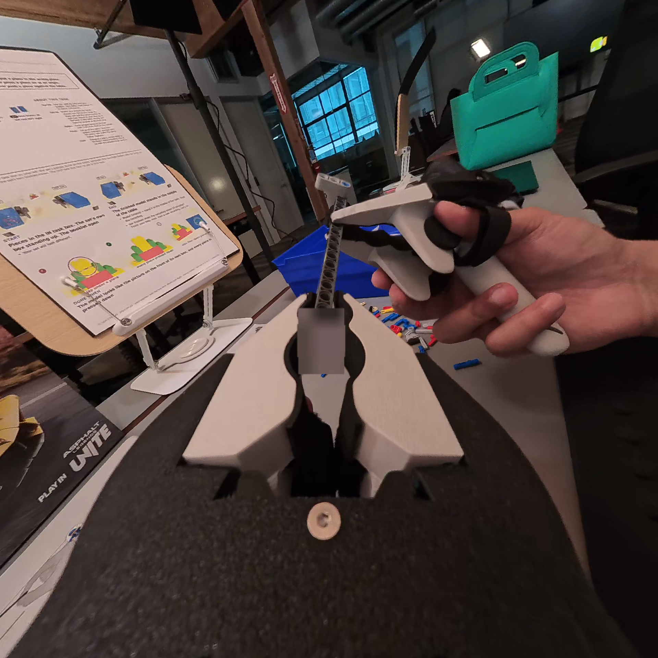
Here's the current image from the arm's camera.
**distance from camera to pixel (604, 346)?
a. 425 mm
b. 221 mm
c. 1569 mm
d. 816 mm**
b

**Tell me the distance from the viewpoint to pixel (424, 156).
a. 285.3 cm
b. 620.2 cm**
a

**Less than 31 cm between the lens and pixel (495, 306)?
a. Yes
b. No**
a

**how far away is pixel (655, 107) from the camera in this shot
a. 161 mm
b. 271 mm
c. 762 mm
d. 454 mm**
c

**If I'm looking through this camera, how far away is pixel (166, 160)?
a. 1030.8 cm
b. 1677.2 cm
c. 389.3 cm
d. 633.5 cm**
c

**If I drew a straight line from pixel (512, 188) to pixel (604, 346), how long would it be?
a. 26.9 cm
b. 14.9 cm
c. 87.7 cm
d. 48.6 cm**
b

